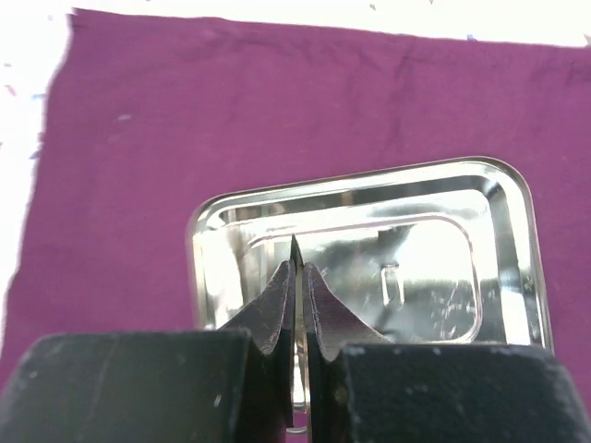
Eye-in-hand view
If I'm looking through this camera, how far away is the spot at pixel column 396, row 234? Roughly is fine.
0.26 meters

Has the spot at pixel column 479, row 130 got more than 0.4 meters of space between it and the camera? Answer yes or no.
no

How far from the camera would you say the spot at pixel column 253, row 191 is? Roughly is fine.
0.28 meters

